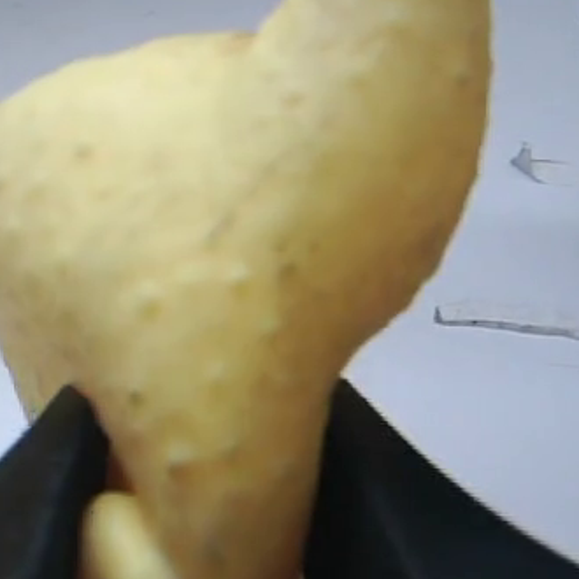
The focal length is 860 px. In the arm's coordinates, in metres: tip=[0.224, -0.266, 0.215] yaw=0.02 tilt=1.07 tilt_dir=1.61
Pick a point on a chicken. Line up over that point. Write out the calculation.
Chicken: pixel (234, 251)
Where the gripper would land: (208, 477)
Gap right in the image ≈ 0.004 m
Gap up in the image ≈ 0.007 m
Image right, in the arm's axes = (cos(yaw), sin(yaw)) = (cos(0.02), sin(0.02)) = (1.000, 0.020)
Image up, in the arm's axes = (-sin(yaw), cos(yaw)) = (-0.020, 1.000)
Move = gap right × image right + gap up × image up = 0.004 × (1.000, 0.020) + 0.007 × (-0.020, 1.000) = (0.004, 0.007) m
Goal = tip + move = (0.224, -0.266) + (0.004, 0.007) = (0.228, -0.259) m
Distance to move = √(0.004² + 0.007²) = 0.008 m
Already lined up (within 0.02 m)? 0.008 < 0.02, so yes
